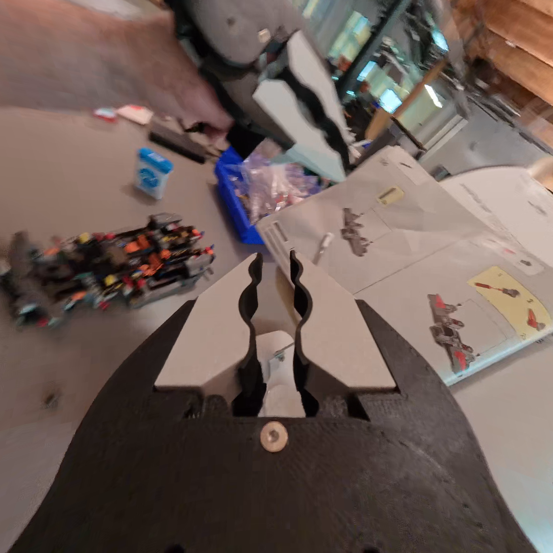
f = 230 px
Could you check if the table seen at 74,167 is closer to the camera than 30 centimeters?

no

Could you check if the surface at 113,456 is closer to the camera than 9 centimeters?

yes

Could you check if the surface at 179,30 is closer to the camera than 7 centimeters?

no

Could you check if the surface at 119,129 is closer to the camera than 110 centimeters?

yes

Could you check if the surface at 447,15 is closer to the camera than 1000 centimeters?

yes

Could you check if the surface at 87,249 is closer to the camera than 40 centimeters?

yes

